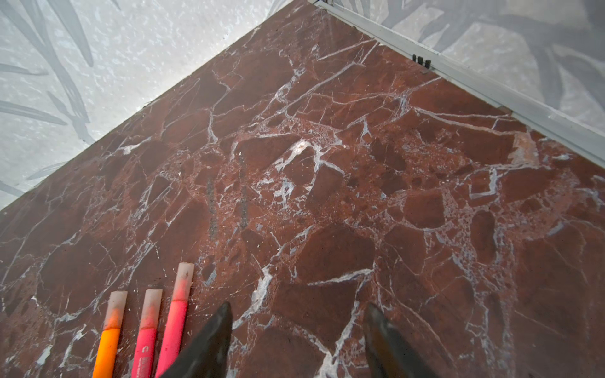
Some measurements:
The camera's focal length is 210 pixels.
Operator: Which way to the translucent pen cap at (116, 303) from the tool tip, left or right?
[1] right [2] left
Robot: [2] left
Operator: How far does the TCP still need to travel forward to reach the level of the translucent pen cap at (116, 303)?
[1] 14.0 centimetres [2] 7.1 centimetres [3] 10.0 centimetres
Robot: [3] 10.0 centimetres
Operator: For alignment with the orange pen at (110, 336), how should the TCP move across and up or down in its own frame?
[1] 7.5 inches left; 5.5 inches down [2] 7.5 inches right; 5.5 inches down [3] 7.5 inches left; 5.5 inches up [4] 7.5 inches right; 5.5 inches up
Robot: [1] 7.5 inches left; 5.5 inches down
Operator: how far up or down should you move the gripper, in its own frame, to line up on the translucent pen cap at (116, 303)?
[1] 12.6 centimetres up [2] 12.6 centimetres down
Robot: [2] 12.6 centimetres down
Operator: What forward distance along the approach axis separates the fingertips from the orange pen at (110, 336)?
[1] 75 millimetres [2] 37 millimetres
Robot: [1] 75 millimetres
